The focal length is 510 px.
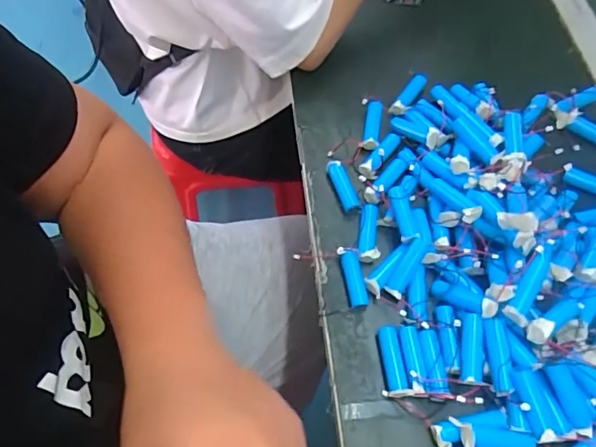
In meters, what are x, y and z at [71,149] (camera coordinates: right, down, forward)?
(-0.153, -0.050, 0.335)

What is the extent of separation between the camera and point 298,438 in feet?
0.829

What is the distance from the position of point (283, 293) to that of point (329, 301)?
0.178 meters

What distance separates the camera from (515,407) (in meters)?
0.366

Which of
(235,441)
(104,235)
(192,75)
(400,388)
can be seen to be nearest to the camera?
(235,441)

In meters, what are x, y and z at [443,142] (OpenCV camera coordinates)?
(0.133, -0.075, 0.479)

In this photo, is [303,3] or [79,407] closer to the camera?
[79,407]

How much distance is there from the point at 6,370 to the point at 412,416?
0.893ft

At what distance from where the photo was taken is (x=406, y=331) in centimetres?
39.7

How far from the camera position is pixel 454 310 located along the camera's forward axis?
39.9 centimetres

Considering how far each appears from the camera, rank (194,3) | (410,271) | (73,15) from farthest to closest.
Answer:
(73,15), (194,3), (410,271)

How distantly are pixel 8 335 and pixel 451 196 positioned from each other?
34.2cm

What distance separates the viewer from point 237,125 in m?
0.751

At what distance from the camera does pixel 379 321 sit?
0.411 metres

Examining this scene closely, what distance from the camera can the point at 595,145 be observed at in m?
0.496

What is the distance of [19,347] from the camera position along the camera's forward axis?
10.95 inches

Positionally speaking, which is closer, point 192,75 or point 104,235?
point 104,235

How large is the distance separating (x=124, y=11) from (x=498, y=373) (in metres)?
0.529

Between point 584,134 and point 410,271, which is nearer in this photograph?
point 410,271

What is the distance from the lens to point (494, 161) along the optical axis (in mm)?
443

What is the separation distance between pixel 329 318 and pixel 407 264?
3.01 inches

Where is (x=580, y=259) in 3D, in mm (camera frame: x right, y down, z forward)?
(215, 27, 406)

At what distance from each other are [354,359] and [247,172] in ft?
1.483
